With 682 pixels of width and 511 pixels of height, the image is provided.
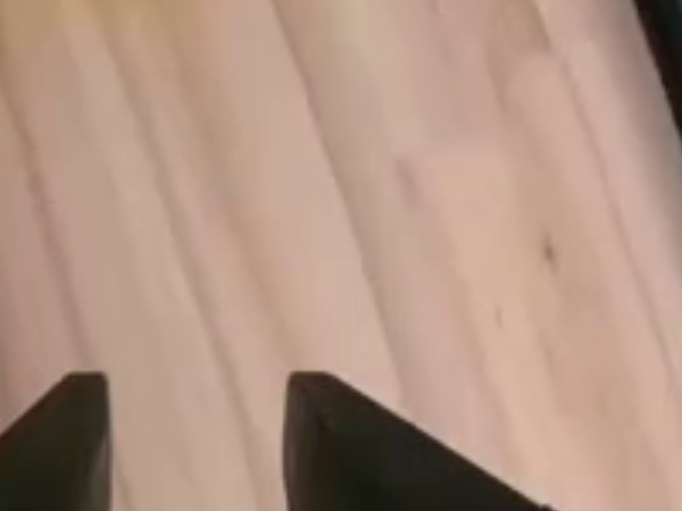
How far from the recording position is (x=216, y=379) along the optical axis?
13.54 inches

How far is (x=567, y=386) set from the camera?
1.310 ft

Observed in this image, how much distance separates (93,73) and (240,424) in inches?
4.68

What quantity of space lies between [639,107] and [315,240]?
0.139 m

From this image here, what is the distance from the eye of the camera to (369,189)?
1.231 ft

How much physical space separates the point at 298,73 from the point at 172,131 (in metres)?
0.049

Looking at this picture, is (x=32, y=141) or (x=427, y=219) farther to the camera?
(x=427, y=219)

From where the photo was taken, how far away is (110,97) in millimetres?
339

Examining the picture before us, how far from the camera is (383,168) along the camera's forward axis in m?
0.379

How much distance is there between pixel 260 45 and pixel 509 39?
0.310 ft

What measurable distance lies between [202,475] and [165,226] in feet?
0.254

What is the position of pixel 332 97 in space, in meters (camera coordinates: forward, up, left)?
(0.373, 0.053, 0.004)

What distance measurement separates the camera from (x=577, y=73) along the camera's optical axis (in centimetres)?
41.8

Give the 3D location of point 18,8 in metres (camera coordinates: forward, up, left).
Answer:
(0.328, 0.077, 0.100)

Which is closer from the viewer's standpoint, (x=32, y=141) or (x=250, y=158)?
(x=32, y=141)

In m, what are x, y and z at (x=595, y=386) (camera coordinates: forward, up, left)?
(0.404, -0.045, -0.083)

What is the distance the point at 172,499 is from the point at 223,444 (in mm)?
23

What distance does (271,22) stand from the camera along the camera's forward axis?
366 mm

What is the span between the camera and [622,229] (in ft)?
1.369

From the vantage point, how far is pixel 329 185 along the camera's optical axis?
0.369 metres
